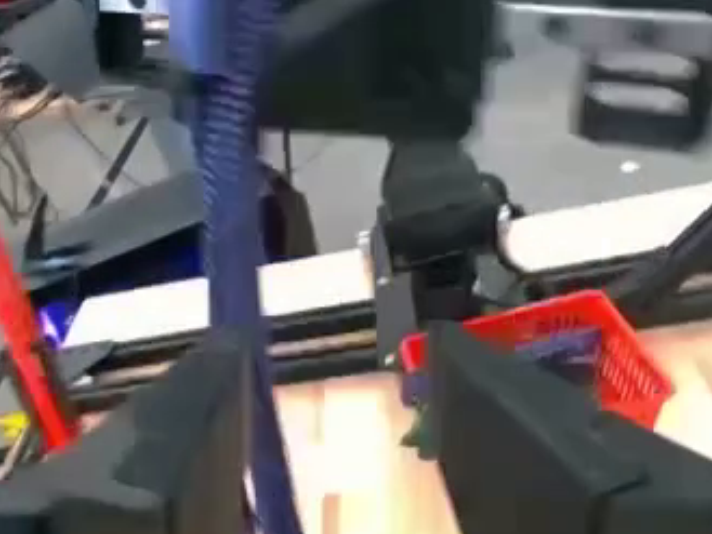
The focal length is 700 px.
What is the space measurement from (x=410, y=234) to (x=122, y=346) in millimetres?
320

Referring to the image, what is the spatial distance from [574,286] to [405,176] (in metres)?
0.193

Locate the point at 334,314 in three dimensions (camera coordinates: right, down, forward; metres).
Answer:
(-0.022, 0.043, 0.642)

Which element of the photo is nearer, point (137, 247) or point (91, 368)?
point (91, 368)

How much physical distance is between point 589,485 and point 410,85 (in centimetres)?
12.9

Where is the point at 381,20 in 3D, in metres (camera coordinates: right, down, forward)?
(0.006, -0.057, 0.162)

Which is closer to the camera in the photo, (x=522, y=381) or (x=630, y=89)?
(x=522, y=381)

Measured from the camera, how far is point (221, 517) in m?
0.082

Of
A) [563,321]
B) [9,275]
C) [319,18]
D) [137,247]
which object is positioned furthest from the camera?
[137,247]

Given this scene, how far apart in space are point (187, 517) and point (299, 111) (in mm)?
104

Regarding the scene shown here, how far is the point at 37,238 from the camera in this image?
49.08 inches

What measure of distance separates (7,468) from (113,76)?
1.495ft

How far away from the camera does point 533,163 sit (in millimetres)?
2668

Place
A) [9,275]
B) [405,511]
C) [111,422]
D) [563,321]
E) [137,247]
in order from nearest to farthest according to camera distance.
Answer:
[111,422], [9,275], [405,511], [563,321], [137,247]

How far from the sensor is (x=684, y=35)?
180 millimetres

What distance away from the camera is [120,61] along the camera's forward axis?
22.8 cm

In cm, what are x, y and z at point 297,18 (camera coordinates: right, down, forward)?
(-1.3, -5.2, 14.4)

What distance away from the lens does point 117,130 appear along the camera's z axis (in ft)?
11.232

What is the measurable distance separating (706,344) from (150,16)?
490mm

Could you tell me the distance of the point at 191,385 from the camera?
0.080 metres

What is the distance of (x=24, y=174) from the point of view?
176.5 cm

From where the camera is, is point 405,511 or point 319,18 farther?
point 405,511

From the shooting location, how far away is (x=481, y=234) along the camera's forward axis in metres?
0.542
